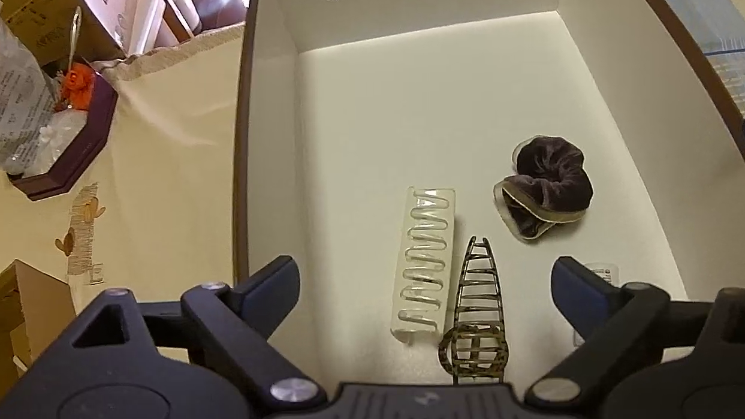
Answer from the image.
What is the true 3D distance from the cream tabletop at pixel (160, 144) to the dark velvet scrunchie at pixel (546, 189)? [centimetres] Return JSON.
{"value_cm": 68}

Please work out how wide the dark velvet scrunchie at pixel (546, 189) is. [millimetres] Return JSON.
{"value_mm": 63}

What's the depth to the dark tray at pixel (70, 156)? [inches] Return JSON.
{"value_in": 25}

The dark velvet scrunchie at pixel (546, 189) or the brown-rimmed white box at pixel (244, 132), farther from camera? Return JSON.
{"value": "dark velvet scrunchie"}

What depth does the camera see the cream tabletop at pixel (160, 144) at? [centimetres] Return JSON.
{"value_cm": 68}

